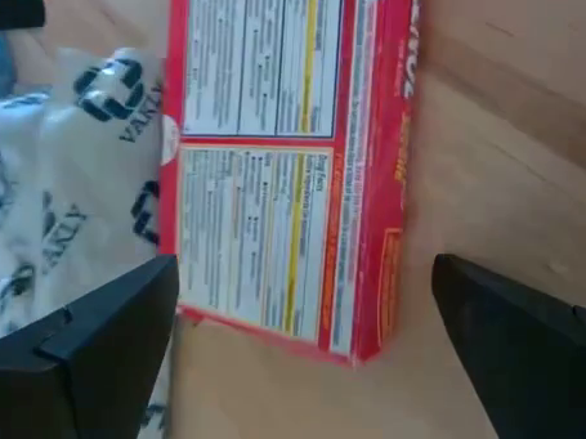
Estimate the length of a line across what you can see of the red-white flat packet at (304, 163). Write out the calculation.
True span ≈ 7.4 cm
Endpoints: (165, 152), (404, 171)
Span in pixels = √((404 - 165)² + (171 - 152)²) = 240 px
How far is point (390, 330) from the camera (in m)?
0.126
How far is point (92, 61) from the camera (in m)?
0.139
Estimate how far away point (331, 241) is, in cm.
10.9
